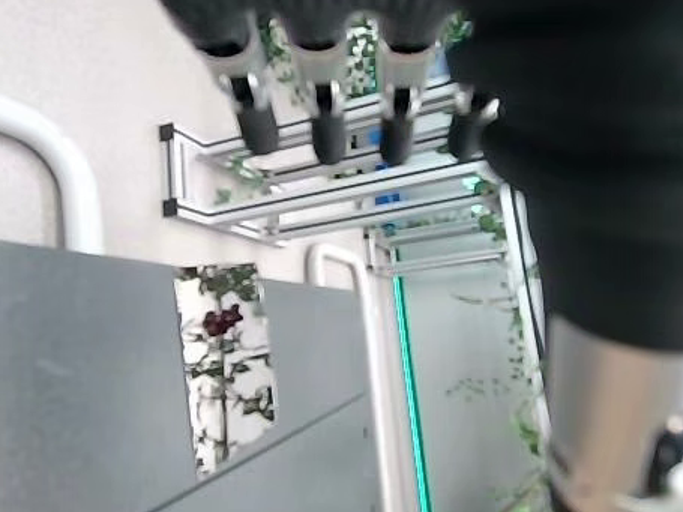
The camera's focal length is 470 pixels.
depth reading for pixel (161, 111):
103.0 cm
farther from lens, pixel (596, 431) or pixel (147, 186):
pixel (147, 186)
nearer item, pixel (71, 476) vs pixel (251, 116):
pixel (251, 116)
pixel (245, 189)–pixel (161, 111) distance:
26.9 cm
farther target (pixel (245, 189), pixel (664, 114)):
pixel (245, 189)
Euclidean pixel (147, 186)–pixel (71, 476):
79.5 cm
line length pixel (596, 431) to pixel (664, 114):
5.2 cm
